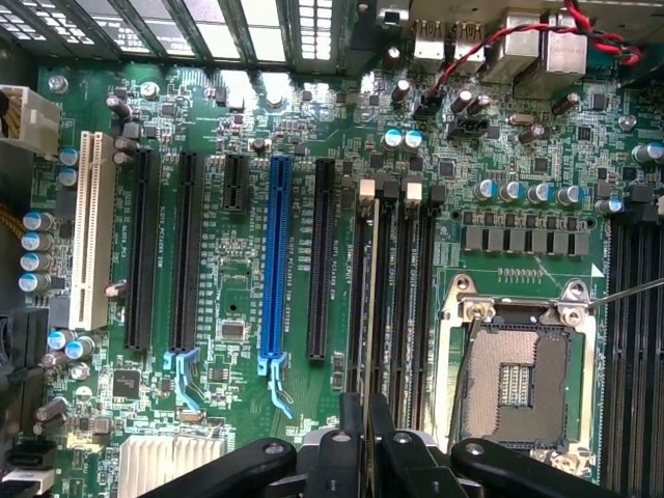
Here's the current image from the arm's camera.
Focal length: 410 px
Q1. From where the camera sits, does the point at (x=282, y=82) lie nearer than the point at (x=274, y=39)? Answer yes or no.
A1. No

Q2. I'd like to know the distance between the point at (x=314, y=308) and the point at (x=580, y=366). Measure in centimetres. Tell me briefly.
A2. About 13.2 cm apart.

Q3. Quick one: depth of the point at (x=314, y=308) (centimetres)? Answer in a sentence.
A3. Its depth is about 18.9 cm.

